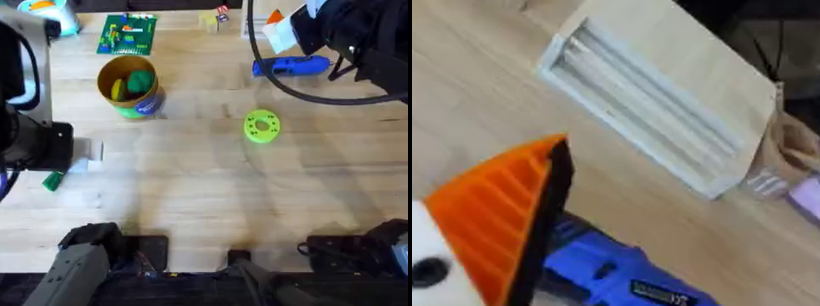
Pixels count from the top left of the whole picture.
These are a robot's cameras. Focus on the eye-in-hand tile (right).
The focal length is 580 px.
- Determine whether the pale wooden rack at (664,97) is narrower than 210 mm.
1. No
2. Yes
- 2
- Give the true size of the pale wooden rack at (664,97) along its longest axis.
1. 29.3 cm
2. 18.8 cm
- 2
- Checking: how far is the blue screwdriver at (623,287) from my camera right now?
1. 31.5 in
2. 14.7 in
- 2
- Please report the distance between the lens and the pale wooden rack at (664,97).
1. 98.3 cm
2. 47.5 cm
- 2
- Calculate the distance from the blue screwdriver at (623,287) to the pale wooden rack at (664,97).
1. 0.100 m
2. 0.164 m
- 2
